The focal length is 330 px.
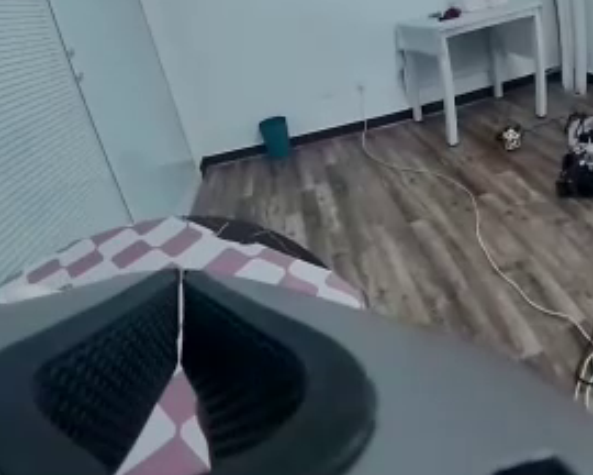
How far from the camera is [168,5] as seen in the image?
1841 millimetres

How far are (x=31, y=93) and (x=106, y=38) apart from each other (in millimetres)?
697

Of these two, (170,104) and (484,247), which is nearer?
(484,247)

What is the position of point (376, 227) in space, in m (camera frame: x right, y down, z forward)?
(0.391, -0.039, 1.732)

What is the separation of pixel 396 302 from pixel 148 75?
1775 millimetres

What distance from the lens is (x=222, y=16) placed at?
197.1 centimetres

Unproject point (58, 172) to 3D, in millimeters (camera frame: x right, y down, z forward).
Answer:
(-781, -169, 914)

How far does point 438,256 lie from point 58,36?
1.812 meters

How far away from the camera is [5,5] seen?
1.955ft

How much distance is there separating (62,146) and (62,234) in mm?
314

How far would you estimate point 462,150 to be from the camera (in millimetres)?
2095

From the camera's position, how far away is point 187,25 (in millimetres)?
1958

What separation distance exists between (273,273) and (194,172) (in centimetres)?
203.8

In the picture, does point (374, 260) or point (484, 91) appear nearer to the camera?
point (374, 260)

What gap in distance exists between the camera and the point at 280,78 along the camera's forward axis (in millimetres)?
2321

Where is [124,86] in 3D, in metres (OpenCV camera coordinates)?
(-0.848, -0.724, 1.390)

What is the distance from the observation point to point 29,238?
789mm

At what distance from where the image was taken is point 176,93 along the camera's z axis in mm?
2241

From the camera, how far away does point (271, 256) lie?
23.22 inches

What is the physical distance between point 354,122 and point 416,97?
0.511m

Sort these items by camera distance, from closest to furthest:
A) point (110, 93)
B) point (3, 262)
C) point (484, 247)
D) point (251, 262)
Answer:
point (251, 262) → point (3, 262) → point (110, 93) → point (484, 247)

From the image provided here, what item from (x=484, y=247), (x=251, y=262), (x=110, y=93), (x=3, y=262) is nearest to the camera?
(x=251, y=262)

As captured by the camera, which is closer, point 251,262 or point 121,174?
point 251,262
